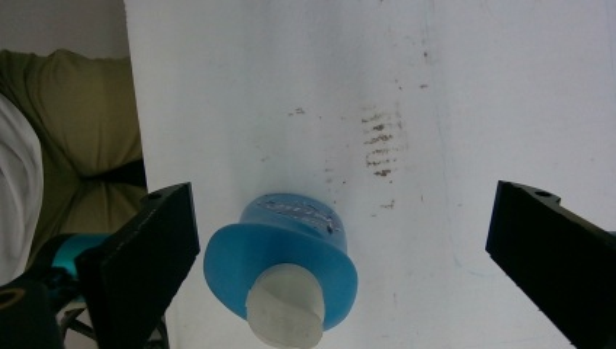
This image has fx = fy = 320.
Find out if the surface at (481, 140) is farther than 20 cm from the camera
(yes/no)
yes
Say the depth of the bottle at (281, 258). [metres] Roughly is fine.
0.15 m
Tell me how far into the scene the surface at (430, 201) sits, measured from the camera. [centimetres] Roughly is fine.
32 cm
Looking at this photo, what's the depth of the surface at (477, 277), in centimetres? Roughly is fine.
32 cm
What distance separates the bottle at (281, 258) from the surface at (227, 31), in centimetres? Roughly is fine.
25 cm
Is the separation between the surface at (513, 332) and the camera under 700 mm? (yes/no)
yes
